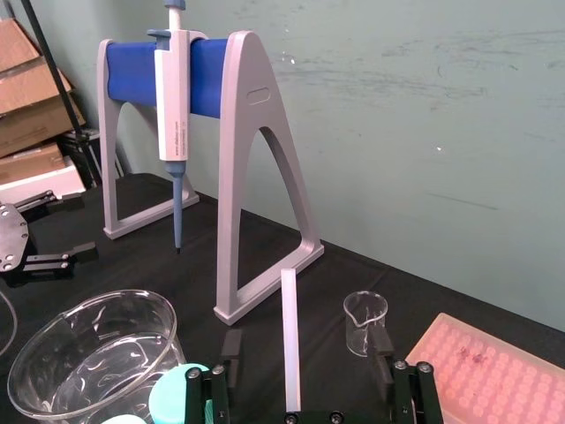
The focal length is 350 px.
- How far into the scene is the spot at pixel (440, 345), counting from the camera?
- 0.266 meters
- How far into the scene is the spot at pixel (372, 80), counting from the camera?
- 0.616 meters
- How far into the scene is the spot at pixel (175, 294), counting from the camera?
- 0.419 meters
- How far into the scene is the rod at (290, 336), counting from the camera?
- 0.163 meters
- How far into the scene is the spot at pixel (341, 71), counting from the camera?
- 0.650 meters
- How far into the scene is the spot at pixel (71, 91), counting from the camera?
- 1.632 meters
